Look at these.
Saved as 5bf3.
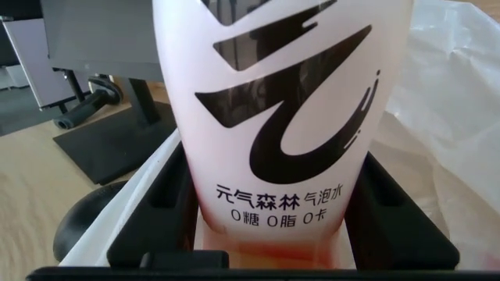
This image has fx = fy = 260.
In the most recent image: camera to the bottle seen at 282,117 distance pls That's 2.3 inches.
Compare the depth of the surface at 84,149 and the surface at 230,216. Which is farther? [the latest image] The surface at 84,149 sits farther back.
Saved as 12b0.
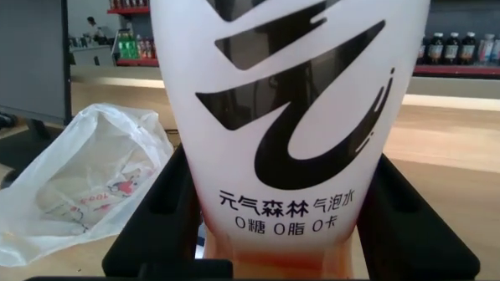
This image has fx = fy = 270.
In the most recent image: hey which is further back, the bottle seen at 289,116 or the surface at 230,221 The more distant is the surface at 230,221.
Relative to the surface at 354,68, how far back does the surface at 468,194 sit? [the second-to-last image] My estimate is 3.4 inches.
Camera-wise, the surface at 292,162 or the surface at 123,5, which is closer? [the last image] The surface at 292,162 is closest.
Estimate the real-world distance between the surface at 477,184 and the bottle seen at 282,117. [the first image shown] About 5.4 inches.
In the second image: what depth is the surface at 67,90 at I'd estimate 22.7 inches.
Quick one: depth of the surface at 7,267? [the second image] The camera is 15.1 inches from the surface at 7,267.
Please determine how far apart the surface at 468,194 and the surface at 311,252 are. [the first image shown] Around 4.4 inches, point to point.
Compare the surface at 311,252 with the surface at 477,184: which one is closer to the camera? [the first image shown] That's the surface at 311,252.
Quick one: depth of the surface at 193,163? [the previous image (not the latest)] Roughly 3.1 inches.
